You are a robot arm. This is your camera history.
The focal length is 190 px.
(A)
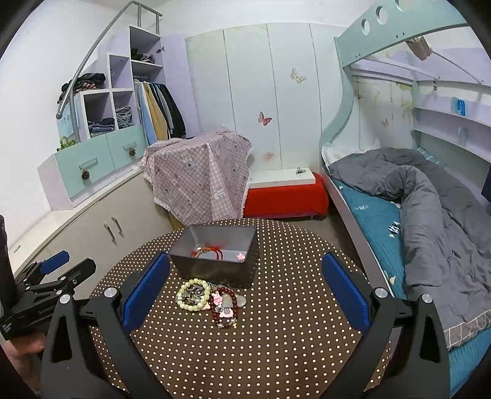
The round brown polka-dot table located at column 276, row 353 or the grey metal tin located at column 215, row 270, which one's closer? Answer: the round brown polka-dot table
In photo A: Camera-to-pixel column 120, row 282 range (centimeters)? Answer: approximately 32.6 centimeters
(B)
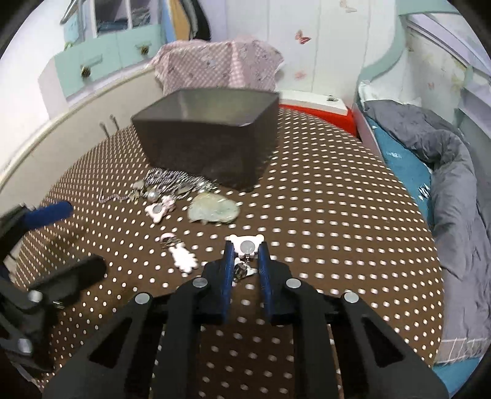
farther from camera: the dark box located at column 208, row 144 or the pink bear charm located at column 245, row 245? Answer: the dark box
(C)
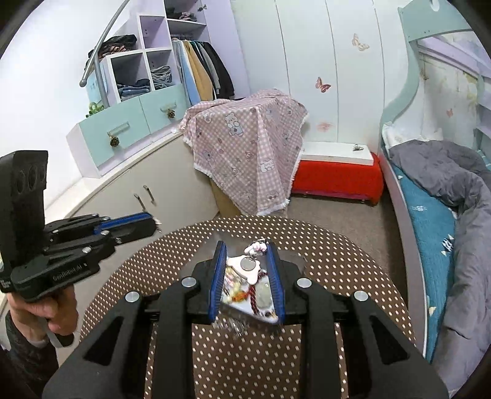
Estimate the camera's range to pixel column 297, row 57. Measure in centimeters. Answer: approximately 112.3 centimeters
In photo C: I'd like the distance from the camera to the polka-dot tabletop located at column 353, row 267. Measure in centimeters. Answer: approximately 24.9 centimeters
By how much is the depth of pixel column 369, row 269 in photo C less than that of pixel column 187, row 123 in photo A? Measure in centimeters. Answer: 136.0 centimeters
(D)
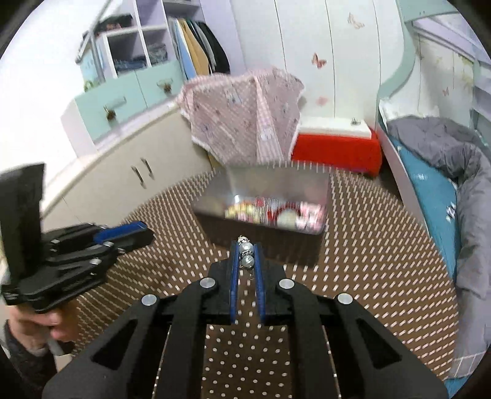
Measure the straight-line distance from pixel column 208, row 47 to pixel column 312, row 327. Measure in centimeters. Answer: approximately 156.8 centimeters
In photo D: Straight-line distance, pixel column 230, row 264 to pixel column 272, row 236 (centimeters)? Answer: approximately 8.1 centimeters
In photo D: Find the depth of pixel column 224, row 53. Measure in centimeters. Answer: approximately 117.2 centimeters
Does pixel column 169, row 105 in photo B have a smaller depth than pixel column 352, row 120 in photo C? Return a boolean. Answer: true
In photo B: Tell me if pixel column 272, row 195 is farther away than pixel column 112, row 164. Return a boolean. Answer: false
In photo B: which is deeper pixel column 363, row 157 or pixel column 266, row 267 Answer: pixel column 363, row 157
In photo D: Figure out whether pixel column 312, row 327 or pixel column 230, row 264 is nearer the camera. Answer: pixel column 312, row 327
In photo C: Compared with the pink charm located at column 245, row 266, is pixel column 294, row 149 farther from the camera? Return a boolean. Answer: true
